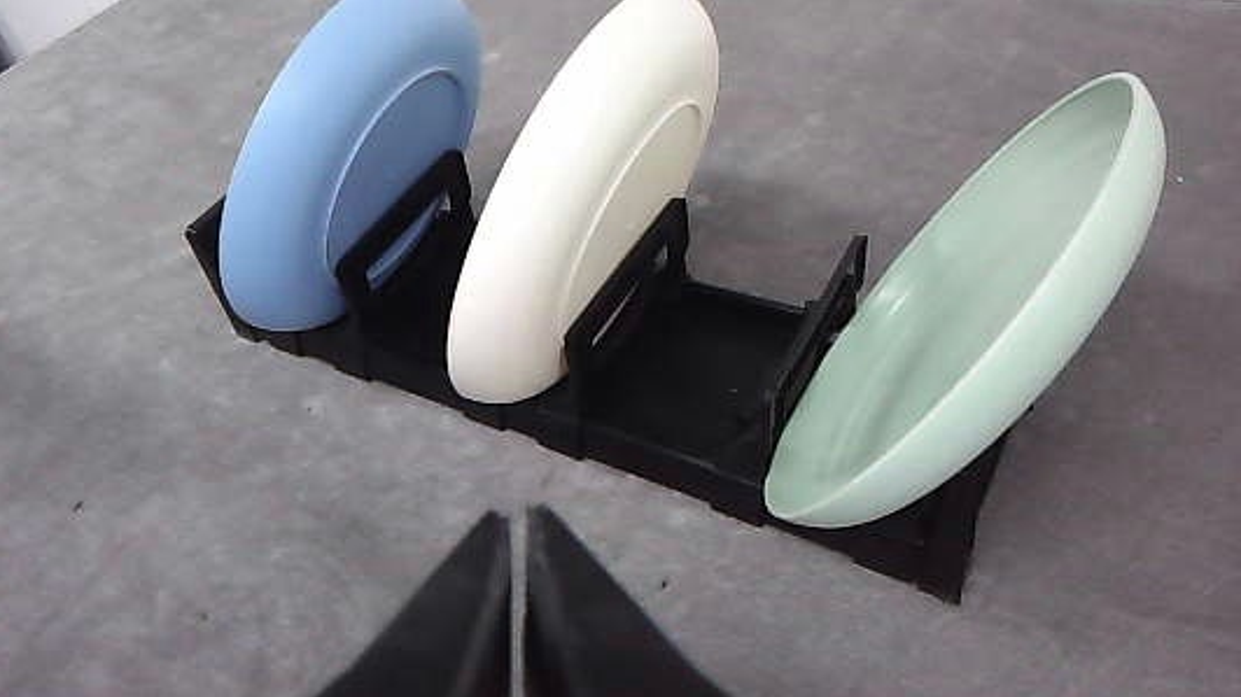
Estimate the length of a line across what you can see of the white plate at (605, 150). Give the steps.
Real span ≈ 18.9 cm
Edges: (456, 388), (701, 7)
Apparent span = √((701 - 456)² + (388 - 7)²) = 453 px
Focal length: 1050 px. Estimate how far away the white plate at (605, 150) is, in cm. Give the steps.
Distance from the camera = focal length · real span / apparent span = 1050 · 18.9 / 453 = 43.8 cm
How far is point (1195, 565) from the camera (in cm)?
40.0
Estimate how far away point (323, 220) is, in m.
0.482
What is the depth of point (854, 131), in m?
0.638
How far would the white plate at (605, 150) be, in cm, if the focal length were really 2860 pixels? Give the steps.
Distance from the camera = focal length · real span / apparent span = 2860 · 18.9 / 453 = 119.3 cm
